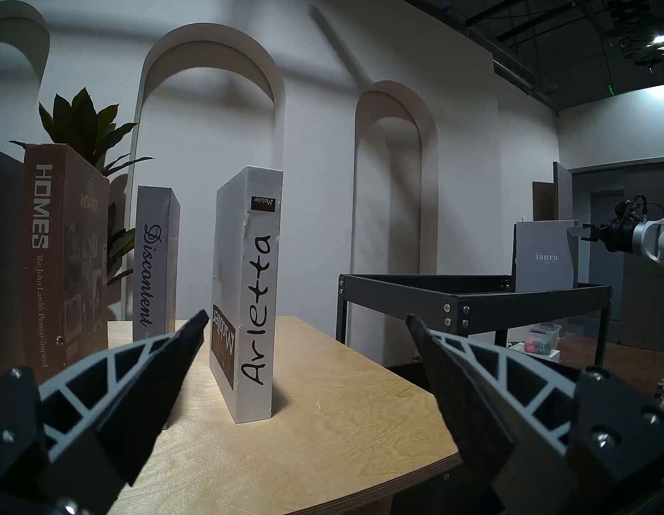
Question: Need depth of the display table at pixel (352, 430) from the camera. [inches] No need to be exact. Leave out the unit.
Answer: 12

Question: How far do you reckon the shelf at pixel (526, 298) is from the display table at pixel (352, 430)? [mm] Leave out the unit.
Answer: 395

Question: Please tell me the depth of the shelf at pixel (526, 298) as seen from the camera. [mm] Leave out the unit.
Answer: 521

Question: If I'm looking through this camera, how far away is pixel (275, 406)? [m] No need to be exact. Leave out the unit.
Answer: 0.35

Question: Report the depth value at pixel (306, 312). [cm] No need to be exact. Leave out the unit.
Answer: 185

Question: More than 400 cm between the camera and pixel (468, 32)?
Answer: no

